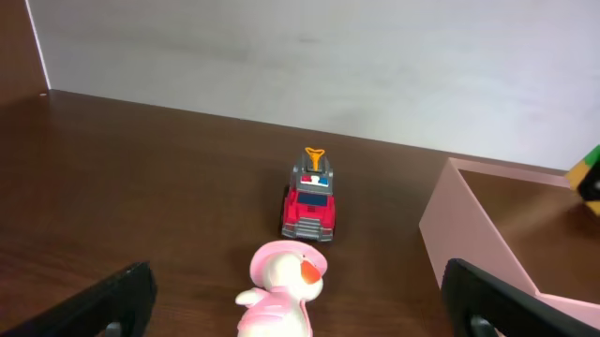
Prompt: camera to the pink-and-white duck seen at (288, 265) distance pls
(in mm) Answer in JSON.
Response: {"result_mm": 239}

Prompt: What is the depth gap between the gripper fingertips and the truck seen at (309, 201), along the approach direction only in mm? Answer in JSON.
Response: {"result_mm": 203}

